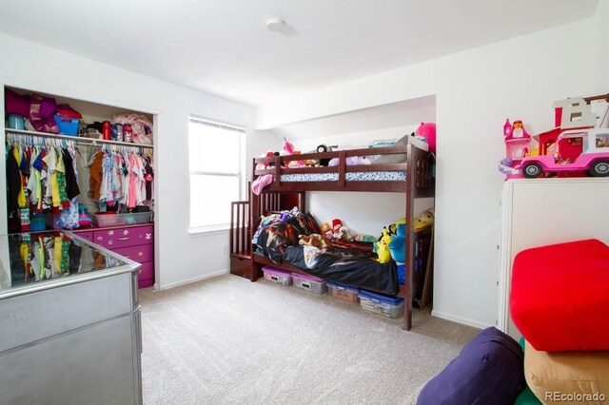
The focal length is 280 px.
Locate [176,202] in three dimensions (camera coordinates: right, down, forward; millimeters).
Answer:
(-1549, 6, 3389)

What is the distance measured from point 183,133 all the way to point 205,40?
54.8 inches

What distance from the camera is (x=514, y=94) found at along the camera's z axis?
2.22 m

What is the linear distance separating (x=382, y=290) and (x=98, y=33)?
319 cm

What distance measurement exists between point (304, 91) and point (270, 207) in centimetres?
169

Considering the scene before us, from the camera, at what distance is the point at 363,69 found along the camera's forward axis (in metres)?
2.82

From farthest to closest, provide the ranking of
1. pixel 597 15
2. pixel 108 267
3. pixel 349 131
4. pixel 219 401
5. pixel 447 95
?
pixel 349 131
pixel 447 95
pixel 597 15
pixel 219 401
pixel 108 267

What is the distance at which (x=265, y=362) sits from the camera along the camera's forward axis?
1905 millimetres

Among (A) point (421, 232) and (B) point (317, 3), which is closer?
(B) point (317, 3)

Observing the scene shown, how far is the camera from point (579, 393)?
0.67 meters

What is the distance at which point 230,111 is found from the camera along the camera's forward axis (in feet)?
12.8

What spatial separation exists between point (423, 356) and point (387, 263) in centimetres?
80

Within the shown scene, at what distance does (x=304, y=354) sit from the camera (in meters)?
2.01

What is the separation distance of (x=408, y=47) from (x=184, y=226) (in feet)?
10.1

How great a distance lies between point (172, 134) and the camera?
332 cm

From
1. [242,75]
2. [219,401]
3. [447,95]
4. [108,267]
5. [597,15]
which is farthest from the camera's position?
[242,75]

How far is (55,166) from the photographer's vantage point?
2.66 meters

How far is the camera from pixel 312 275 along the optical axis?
9.96 feet

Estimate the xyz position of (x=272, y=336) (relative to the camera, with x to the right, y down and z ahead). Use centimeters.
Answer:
(-26, 108, 225)

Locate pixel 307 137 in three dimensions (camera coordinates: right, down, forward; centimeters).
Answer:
(5, -96, 413)

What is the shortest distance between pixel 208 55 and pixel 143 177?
1.61 meters

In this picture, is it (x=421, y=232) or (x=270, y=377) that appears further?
(x=421, y=232)
